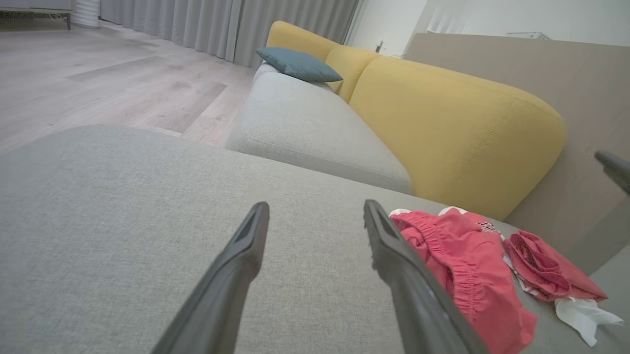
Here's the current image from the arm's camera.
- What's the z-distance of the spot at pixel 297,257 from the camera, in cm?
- ~25.4 cm
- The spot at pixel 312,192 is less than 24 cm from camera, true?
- Nope
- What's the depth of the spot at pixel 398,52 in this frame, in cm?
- ~179.8 cm
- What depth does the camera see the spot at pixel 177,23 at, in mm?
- ~2991 mm
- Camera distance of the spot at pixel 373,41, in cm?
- ~228.8 cm
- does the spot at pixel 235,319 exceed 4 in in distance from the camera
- Nope
